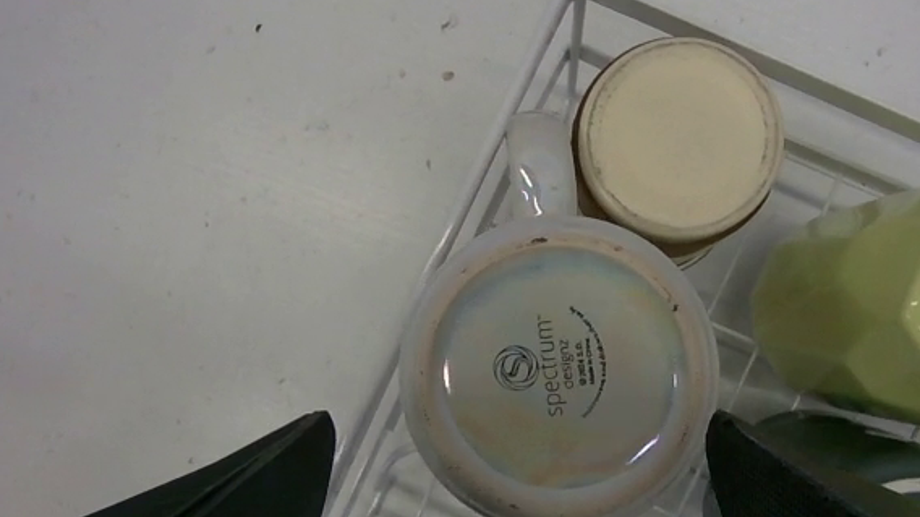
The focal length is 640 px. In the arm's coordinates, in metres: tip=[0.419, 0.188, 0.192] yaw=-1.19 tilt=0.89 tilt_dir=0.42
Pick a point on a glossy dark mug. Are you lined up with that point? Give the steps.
Glossy dark mug: pixel (906, 467)
Where the gripper would land if lowered vertically: (519, 388)
Offset right in the picture: about 0.116 m
Offset up in the picture: about -0.027 m
Picture right, in the arm's axes = (cos(yaw), sin(yaw)) = (cos(-1.19), sin(-1.19)) = (0.372, -0.928)
Picture up, in the arm's axes = (-sin(yaw), cos(yaw)) = (0.928, 0.372)
Move = offset right * picture right + offset up * picture up = 0.116 * (0.372, -0.928) + (-0.027) * (0.928, 0.372) = (0.018, -0.118) m
Goal = tip + move = (0.419, 0.188) + (0.018, -0.118) = (0.437, 0.070) m
Length of the move = sqrt(0.018^2 + (-0.118)^2) = 0.119 m
Lined up (within 0.02 m)? 0.119 >= 0.02, so no
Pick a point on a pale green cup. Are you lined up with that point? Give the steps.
Pale green cup: pixel (891, 305)
Where the gripper would land if lowered vertically: (519, 388)
Offset right in the picture: about 0.101 m
Offset up in the picture: about 0.022 m
Picture right, in the arm's axes = (cos(yaw), sin(yaw)) = (cos(-1.19), sin(-1.19)) = (0.372, -0.928)
Picture up, in the arm's axes = (-sin(yaw), cos(yaw)) = (0.928, 0.372)
Move = offset right * picture right + offset up * picture up = 0.101 * (0.372, -0.928) + 0.022 * (0.928, 0.372) = (0.058, -0.086) m
Goal = tip + move = (0.419, 0.188) + (0.058, -0.086) = (0.477, 0.102) m
Length of the move = sqrt(0.058^2 + (-0.086)^2) = 0.104 m
Lined up (within 0.02 m)? 0.104 >= 0.02, so no
